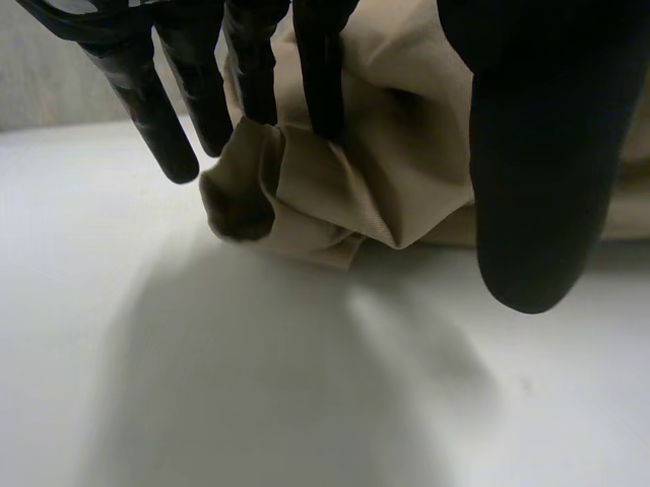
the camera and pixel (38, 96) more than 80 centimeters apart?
no
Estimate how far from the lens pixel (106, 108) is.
60.6 centimeters or so.
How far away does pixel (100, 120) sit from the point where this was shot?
It's roughly 61.2 centimeters from the lens.
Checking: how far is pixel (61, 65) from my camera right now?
57.2 centimeters.
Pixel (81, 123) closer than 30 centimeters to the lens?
no
